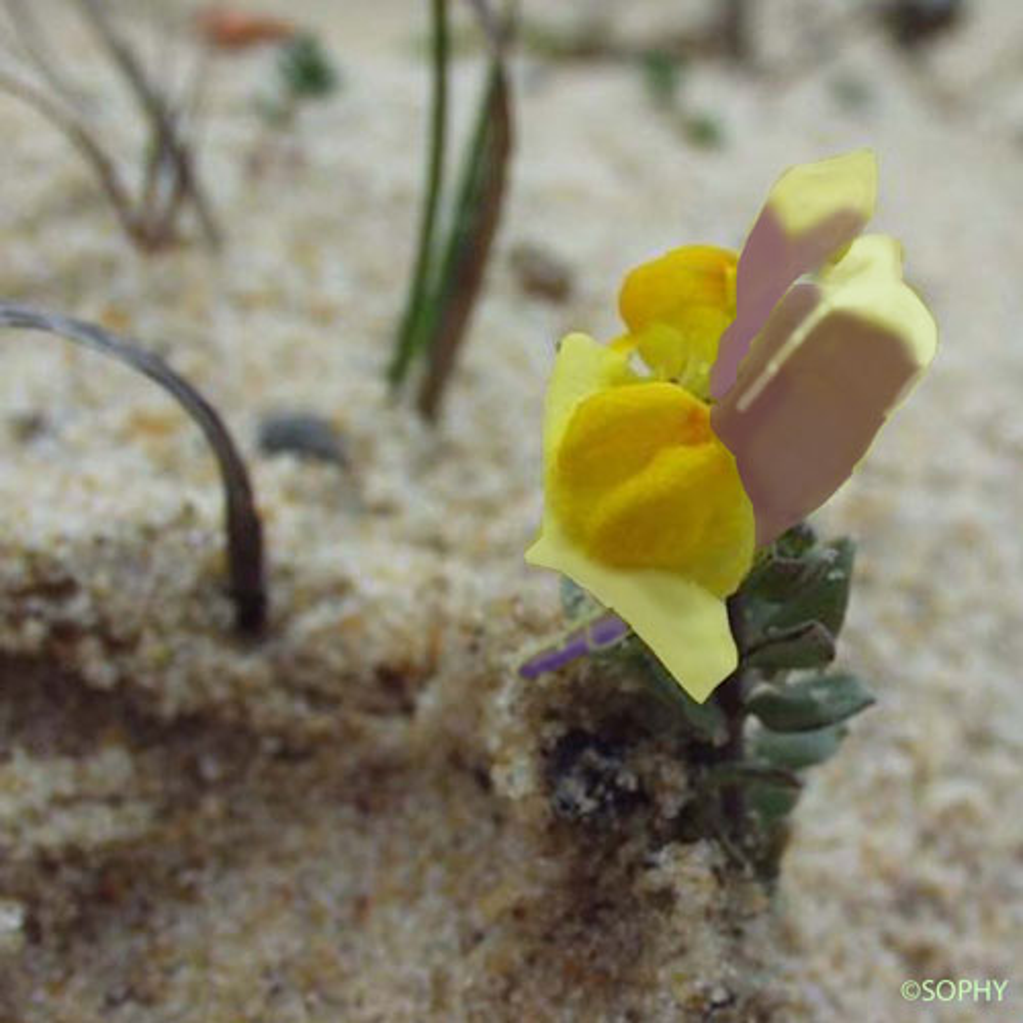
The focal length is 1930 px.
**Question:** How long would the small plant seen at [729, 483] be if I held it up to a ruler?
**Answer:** Roughly 1.0 inches

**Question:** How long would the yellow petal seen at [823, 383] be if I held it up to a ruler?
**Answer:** Roughly 0.5 inches

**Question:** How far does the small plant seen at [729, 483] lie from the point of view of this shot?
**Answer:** Roughly 3.0 inches

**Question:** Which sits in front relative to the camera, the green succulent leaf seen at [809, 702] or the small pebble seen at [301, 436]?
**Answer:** The green succulent leaf

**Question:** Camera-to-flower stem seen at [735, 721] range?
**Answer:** Roughly 3.4 inches

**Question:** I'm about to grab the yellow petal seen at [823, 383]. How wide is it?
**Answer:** Roughly 0.2 inches

